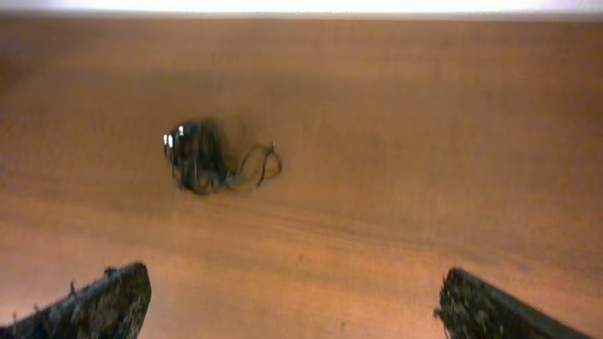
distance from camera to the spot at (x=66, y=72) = 0.616 m
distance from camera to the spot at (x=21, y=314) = 0.427 m
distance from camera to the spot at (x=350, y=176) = 0.437 m
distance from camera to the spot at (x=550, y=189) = 0.390 m
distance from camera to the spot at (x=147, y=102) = 0.551 m
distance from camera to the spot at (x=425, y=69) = 0.492 m
